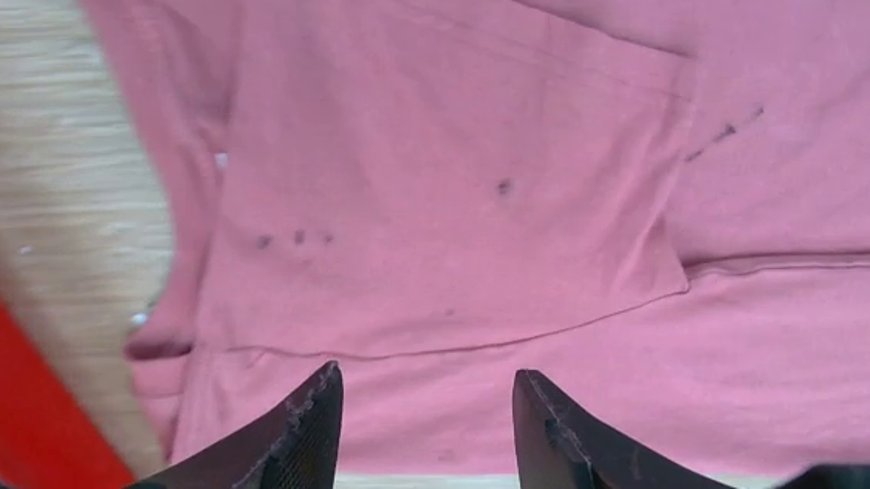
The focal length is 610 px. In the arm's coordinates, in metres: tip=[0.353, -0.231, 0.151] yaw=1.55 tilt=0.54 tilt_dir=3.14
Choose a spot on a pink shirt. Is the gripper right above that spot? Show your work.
Pink shirt: at (627, 164)
Going straight down, the gripper lands at: (437, 246)
Error right in the picture ≈ 0.081 m
Error up in the picture ≈ 0.037 m
Picture right, in the arm's axes = (cos(yaw), sin(yaw)) = (cos(1.55), sin(1.55)) = (0.021, 1.000)
Picture up, in the arm's axes = (-sin(yaw), cos(yaw)) = (-1.000, 0.021)
Move = error right * picture right + error up * picture up = 0.081 * (0.021, 1.000) + 0.037 * (-1.000, 0.021) = (-0.035, 0.082) m
Target = tip + move = (0.353, -0.231) + (-0.035, 0.082) = (0.318, -0.149) m
Length of the move = sqrt((-0.035)^2 + 0.082^2) = 0.089 m
Lined up (within 0.02 m)? 0.089 >= 0.02, so no
